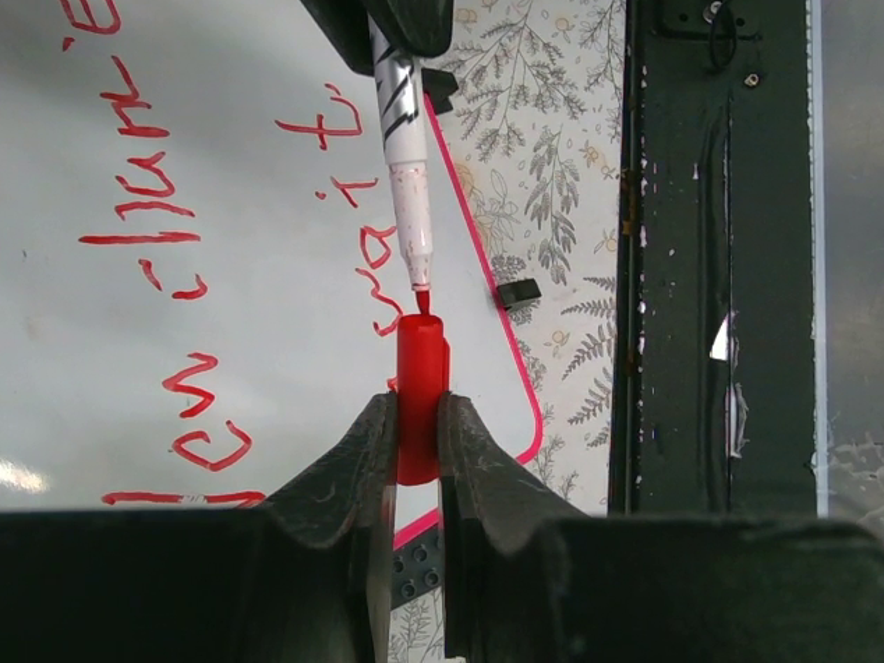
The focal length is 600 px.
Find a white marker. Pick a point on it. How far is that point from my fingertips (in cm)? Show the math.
Where the fingertips would meet: pixel (424, 410), depth ≈ 14.9 cm
White marker: pixel (395, 69), depth ≈ 12.9 cm
Forward = object depth − fingertip depth = 12.9 − 14.9 = -2.0 cm
Right of the fingertips ≈ -0.6 cm
Down from the fingertips ≈ -7.6 cm
Straight-line distance = √(forward² + right² + down²) = √((-2.0)² + (-0.6)² + (-7.6)²) = 7.9 cm
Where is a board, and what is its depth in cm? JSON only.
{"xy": [116, 145], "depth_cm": 22.2}
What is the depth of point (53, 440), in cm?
18.0
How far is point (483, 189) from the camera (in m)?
0.406
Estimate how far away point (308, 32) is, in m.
0.318
